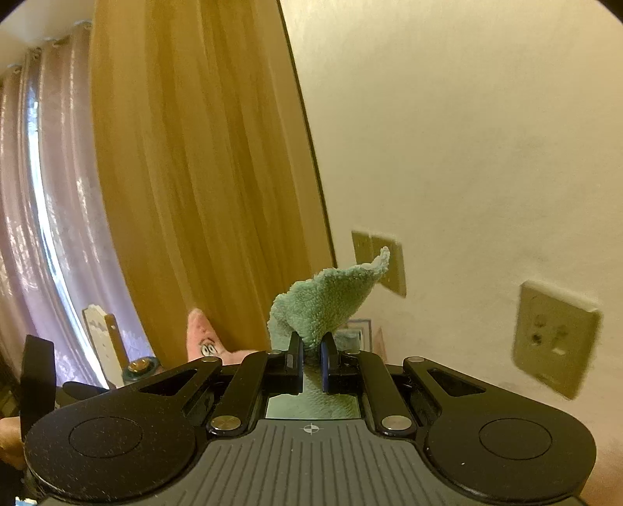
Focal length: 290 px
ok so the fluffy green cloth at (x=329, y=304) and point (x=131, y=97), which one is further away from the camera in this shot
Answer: point (x=131, y=97)
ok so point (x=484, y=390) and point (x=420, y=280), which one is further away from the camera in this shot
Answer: point (x=420, y=280)
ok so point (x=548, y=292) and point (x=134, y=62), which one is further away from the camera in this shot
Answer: point (x=134, y=62)
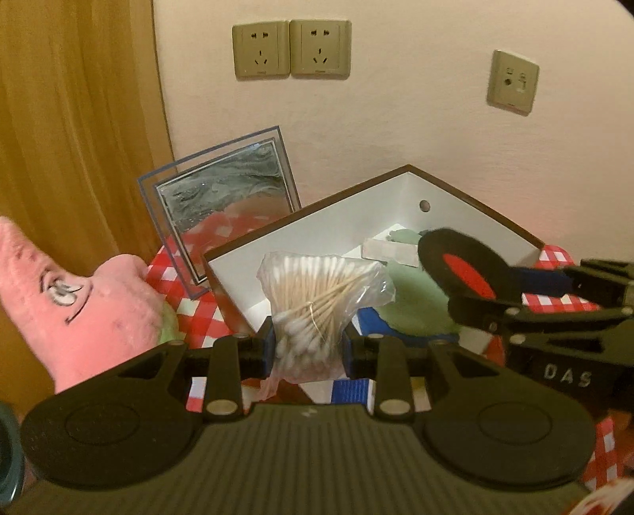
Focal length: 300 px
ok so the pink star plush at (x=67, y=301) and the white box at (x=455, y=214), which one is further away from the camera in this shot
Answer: the white box
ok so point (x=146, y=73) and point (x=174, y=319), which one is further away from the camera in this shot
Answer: point (x=146, y=73)
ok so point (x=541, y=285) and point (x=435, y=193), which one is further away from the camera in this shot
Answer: point (x=435, y=193)
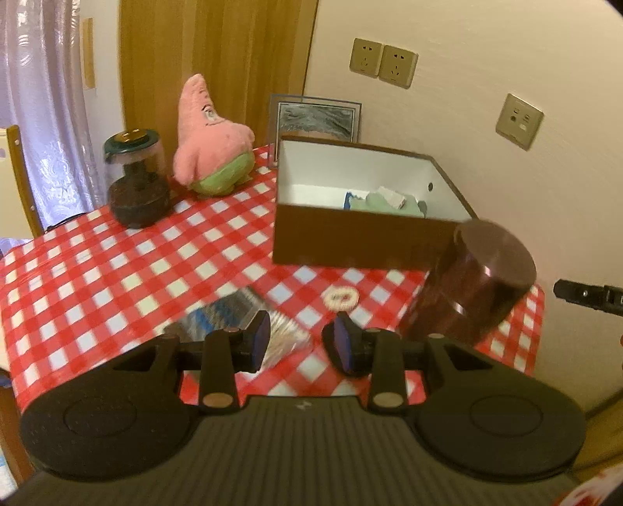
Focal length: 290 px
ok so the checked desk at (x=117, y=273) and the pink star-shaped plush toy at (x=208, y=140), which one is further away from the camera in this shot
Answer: the pink star-shaped plush toy
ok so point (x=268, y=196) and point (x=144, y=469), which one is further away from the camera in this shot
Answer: point (x=268, y=196)
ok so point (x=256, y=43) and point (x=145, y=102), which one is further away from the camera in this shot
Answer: point (x=256, y=43)
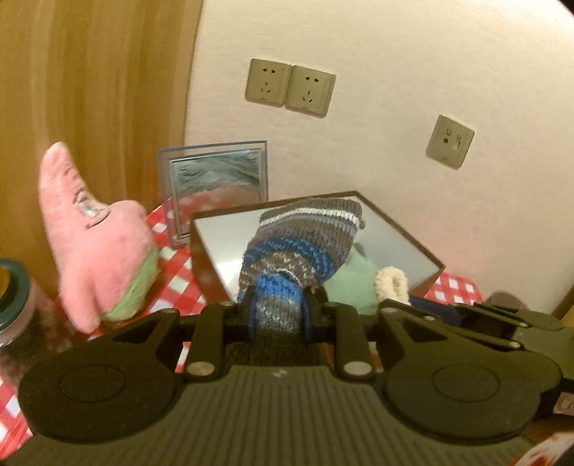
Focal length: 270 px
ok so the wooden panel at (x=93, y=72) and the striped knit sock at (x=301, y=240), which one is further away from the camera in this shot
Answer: the wooden panel
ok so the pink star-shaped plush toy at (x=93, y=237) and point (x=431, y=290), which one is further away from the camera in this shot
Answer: point (x=431, y=290)
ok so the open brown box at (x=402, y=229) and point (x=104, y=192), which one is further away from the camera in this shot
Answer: the open brown box at (x=402, y=229)
